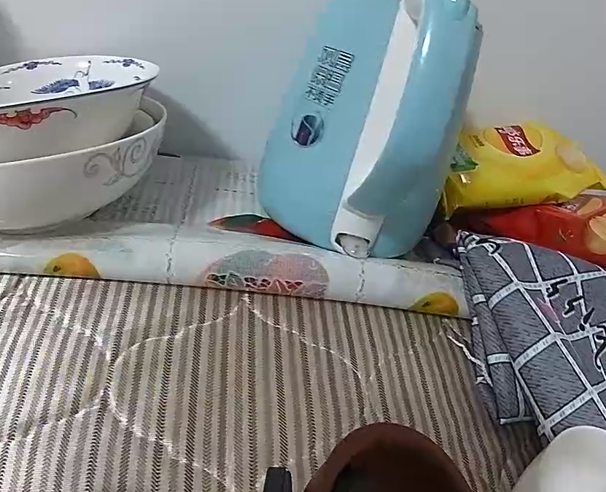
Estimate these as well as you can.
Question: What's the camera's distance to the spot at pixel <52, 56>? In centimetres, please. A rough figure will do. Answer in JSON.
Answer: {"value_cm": 35}

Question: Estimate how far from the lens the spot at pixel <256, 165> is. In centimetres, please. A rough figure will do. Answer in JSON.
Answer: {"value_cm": 45}

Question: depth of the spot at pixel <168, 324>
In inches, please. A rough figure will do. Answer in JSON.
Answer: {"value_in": 10}

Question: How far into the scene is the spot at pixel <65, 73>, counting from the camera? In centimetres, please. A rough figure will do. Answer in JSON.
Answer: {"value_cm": 35}

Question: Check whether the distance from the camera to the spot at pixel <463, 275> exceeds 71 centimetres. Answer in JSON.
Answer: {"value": false}

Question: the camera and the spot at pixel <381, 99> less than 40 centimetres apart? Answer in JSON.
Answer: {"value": true}

